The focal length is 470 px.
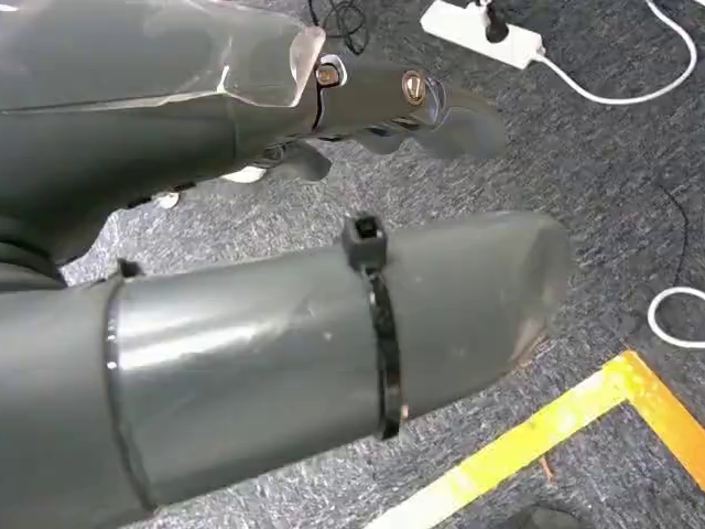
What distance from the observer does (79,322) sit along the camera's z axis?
8.6 cm

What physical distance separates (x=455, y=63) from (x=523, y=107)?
0.520 ft

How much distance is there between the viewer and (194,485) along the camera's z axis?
9.1 centimetres

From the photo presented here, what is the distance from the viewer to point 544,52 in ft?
2.388

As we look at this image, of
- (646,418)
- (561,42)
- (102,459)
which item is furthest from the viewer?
(561,42)

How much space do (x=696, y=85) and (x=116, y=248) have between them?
1066 mm

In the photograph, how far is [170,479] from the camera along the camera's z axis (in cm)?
8.8

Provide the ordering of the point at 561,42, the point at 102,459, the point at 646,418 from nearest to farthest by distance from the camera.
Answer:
1. the point at 102,459
2. the point at 646,418
3. the point at 561,42

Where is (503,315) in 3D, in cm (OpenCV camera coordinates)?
(3.5, 1.2, 10.7)

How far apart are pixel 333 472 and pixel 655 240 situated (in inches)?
20.72

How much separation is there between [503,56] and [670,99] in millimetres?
259

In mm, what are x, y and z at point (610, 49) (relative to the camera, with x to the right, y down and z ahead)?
(393, -329, 686)

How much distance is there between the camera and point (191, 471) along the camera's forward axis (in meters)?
0.089

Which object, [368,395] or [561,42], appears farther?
[561,42]

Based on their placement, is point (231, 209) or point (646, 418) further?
point (231, 209)

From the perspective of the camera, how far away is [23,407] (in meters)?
0.079

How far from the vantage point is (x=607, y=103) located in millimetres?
660

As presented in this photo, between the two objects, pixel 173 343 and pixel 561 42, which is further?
pixel 561 42

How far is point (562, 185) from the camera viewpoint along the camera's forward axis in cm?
64.9

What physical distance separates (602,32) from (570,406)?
566 millimetres

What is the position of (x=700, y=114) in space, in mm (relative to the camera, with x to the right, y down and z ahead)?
(469, -203, 597)

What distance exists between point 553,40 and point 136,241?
86.3 centimetres

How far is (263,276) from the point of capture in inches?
3.84
